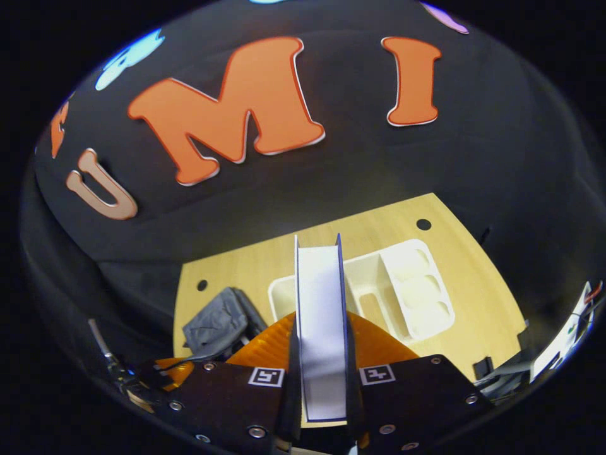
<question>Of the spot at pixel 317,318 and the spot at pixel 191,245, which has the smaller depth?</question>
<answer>the spot at pixel 317,318</answer>
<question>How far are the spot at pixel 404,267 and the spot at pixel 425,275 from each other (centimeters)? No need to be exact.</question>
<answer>roughly 5 centimetres</answer>
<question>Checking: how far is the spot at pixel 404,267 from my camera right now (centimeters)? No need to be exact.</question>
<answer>roughly 37 centimetres</answer>
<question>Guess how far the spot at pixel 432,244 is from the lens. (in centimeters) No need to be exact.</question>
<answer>roughly 54 centimetres</answer>
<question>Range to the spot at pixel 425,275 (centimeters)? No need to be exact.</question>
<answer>roughly 36 centimetres</answer>
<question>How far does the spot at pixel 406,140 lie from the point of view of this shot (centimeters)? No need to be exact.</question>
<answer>roughly 43 centimetres</answer>
